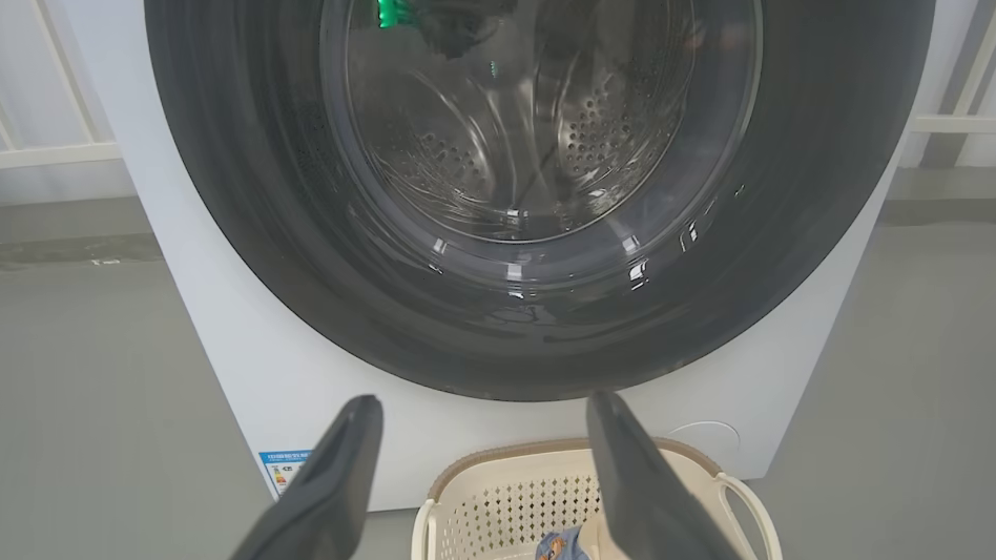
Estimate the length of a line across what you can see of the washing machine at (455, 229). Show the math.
True size ≈ 57.3 cm
Endpoints: (153, 229), (870, 229)
Size in the image = 870 − 153 = 717 px
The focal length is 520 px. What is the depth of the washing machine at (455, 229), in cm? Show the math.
Depth = focal length × true size / size in the image = 520 × 57.3 / 717 = 41.6 cm
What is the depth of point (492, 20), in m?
0.362
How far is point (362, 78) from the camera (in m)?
0.357
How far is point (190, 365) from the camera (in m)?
0.806
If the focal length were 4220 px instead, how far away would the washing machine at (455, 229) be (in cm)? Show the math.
Depth = focal length × true size / size in the image = 4220 × 57.3 / 717 = 337.2 cm
